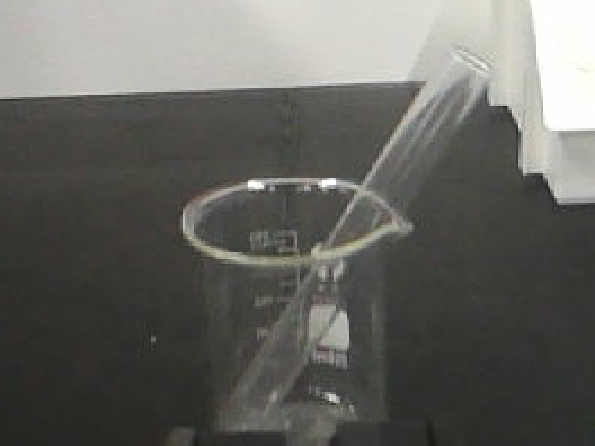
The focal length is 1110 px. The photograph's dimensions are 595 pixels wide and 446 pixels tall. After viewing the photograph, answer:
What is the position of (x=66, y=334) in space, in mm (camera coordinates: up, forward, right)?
(-54, 535, -111)

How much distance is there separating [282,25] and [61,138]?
0.200m

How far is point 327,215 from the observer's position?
1.450 ft

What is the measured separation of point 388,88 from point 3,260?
0.372 m

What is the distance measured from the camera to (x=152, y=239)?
63.1 centimetres

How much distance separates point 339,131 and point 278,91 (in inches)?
4.62

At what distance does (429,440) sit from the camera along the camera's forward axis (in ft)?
0.357

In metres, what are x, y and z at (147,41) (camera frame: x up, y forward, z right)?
(0.145, 0.884, -0.119)

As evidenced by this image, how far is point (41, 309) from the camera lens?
55.9 centimetres

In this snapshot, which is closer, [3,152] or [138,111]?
[3,152]

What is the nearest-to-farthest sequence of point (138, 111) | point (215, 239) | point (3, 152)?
point (215, 239)
point (3, 152)
point (138, 111)

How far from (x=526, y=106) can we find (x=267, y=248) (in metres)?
0.294

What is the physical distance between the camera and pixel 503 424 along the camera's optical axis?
17.67 inches

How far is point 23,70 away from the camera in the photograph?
896mm

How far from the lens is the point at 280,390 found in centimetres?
40.1

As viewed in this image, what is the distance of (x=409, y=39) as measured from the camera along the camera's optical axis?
2.885ft

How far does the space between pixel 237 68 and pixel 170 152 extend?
6.05 inches

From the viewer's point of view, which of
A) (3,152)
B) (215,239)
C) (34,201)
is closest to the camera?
(215,239)

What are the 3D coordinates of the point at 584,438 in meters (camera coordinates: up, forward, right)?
(-0.085, 0.437, 0.114)

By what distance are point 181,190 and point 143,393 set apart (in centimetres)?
23.3

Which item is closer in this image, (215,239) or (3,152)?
(215,239)

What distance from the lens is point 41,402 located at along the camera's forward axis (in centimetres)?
48.1

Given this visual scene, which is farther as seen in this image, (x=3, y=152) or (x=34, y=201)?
(x=3, y=152)
